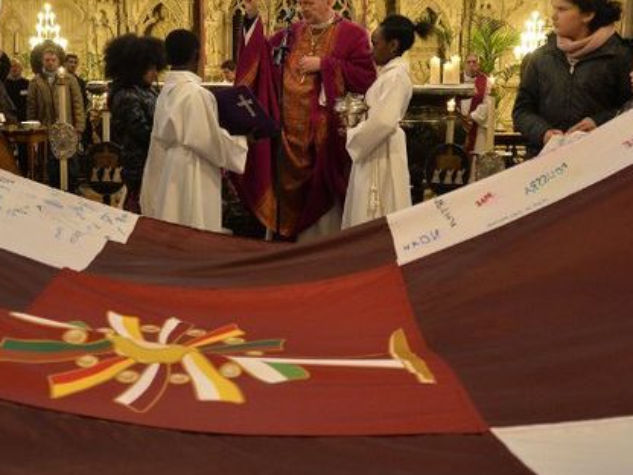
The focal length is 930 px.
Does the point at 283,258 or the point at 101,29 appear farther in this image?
the point at 101,29

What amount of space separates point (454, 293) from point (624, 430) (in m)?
0.87

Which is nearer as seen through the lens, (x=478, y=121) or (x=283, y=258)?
(x=283, y=258)

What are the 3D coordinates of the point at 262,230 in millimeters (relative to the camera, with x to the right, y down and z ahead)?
(-357, -45, 6142)

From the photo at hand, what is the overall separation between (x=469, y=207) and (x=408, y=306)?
615 mm

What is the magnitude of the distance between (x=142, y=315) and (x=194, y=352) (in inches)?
14.6

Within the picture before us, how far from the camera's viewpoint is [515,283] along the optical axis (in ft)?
7.41

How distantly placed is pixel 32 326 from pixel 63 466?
0.75 meters

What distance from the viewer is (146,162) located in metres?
5.03

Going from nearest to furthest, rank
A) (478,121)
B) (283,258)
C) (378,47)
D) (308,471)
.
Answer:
(308,471) → (283,258) → (378,47) → (478,121)

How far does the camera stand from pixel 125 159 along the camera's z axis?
17.0 ft

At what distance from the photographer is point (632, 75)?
332cm

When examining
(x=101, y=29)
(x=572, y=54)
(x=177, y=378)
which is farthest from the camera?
(x=101, y=29)

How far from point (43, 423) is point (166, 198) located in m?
3.35

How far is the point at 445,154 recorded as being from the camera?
5.93 meters

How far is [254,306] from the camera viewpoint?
2.41 m

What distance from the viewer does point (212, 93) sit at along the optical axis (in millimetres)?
4836

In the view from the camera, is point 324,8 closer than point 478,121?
Yes

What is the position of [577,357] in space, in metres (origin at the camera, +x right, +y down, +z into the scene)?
(0.50, 0.23, 1.81)

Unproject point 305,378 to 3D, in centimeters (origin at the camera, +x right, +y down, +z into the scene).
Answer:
(-2, 27, 178)

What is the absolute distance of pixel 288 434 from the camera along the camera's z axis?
4.84 feet

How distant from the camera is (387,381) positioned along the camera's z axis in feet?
5.84

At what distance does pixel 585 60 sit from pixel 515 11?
12663 mm
